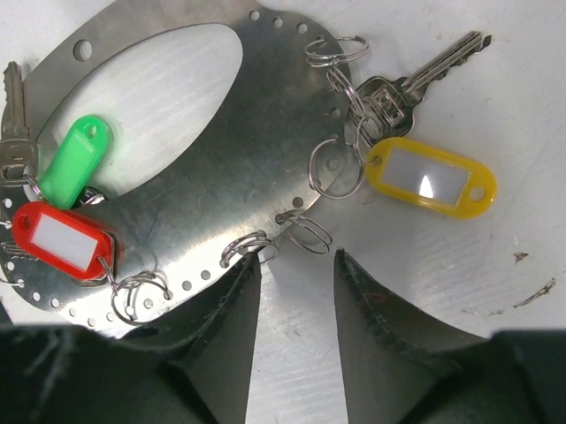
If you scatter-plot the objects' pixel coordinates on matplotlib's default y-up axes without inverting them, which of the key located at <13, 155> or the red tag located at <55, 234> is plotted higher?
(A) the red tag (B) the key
A

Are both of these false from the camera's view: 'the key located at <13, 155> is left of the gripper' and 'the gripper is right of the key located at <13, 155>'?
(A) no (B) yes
A

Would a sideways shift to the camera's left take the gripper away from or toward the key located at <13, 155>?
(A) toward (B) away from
A

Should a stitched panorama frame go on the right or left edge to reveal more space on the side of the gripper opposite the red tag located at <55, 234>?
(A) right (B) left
A

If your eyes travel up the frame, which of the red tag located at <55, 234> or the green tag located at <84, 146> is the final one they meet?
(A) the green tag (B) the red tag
A

